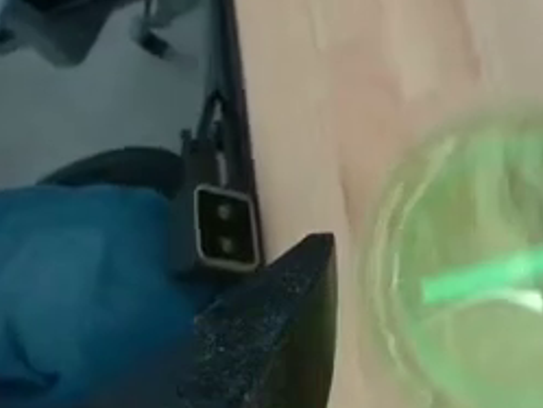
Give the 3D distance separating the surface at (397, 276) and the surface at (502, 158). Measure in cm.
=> 7.8cm.
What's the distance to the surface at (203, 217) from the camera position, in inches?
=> 14.9in.
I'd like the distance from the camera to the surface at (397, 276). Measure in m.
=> 0.350m.
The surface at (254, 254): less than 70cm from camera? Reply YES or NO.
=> YES.
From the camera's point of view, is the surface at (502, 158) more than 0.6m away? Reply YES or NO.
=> NO.
